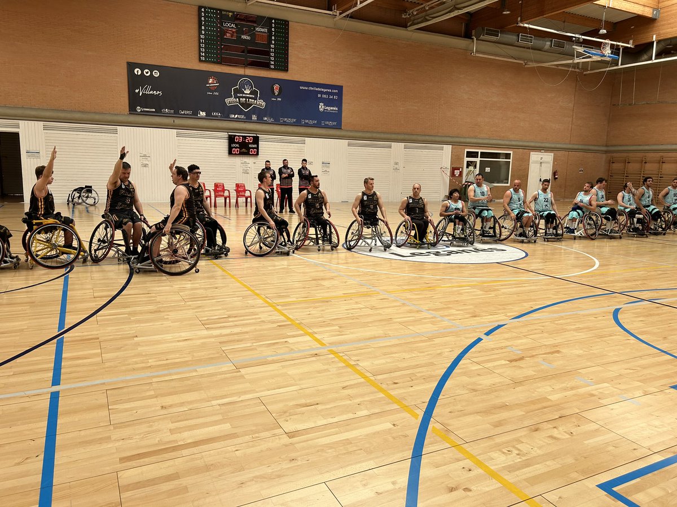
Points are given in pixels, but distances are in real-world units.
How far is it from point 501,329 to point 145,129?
13.8 m

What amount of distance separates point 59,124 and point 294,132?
23.6ft

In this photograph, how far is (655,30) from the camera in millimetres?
17562

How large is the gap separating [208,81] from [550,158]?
15.2 metres

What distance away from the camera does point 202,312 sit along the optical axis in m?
4.78

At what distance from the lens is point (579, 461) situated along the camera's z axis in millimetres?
2467

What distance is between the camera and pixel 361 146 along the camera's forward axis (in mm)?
18406

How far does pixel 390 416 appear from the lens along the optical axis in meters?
2.87

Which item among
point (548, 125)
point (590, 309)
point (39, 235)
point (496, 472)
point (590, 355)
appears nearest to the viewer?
point (496, 472)

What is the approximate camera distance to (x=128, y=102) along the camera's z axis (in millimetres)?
14844

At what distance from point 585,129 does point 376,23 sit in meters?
11.7

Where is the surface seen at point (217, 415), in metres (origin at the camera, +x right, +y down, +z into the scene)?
(-0.69, 0.93, 2.83)

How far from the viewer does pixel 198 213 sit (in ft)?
23.4

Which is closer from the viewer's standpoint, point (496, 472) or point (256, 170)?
point (496, 472)

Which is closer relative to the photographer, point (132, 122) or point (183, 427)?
point (183, 427)

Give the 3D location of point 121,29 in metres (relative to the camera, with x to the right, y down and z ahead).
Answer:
(-6.35, -6.59, 14.46)

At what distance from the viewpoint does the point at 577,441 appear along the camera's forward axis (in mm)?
2646

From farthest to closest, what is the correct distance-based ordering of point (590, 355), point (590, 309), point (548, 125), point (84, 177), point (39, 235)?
point (548, 125) → point (84, 177) → point (39, 235) → point (590, 309) → point (590, 355)

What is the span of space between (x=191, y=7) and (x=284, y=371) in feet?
49.1

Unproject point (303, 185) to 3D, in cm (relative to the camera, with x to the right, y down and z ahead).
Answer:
(-108, -211, 1532)

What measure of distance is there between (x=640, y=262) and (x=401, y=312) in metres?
5.59

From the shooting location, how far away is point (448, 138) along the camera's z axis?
19.8m

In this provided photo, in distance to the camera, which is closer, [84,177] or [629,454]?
[629,454]
